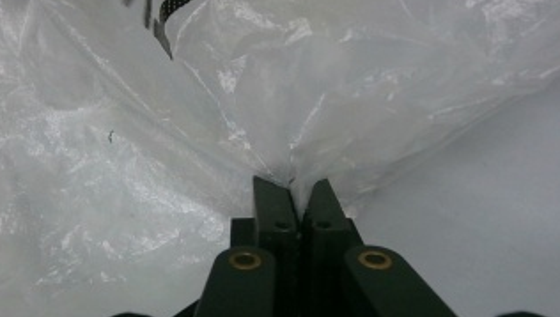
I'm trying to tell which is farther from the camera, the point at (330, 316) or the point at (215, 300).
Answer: the point at (330, 316)
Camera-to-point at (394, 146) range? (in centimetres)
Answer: 13.5 cm
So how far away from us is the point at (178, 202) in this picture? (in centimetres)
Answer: 13.7 cm
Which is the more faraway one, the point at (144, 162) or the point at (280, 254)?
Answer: the point at (144, 162)
